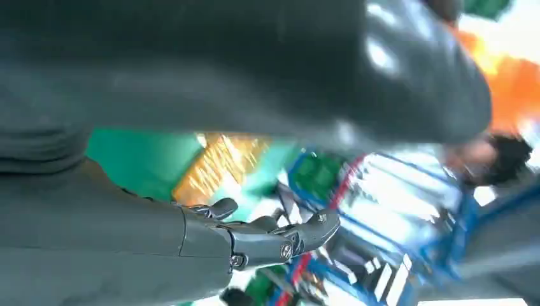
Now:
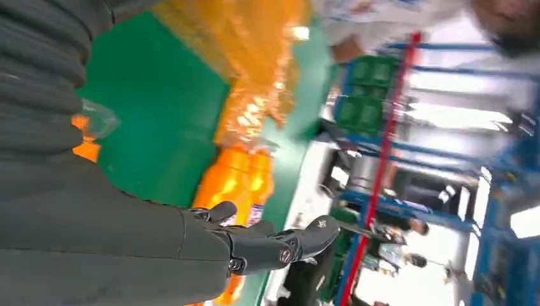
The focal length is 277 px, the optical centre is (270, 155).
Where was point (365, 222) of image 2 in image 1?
[292, 276]
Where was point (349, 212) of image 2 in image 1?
hidden
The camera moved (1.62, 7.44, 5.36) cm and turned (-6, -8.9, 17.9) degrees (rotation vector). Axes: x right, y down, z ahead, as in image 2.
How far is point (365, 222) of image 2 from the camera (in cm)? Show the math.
Match in image 1: (292, 276)
Lens distortion: small
Without the rotation = (292, 276) rotated by (6, 8.9, -17.9) degrees = (366, 228)
Parallax in y = 228 - 222 = 6 px, too small to triangulate
Depth: about 234.6 cm
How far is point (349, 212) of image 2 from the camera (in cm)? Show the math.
Match in image 1: hidden, so can't triangulate
Depth: about 255.8 cm
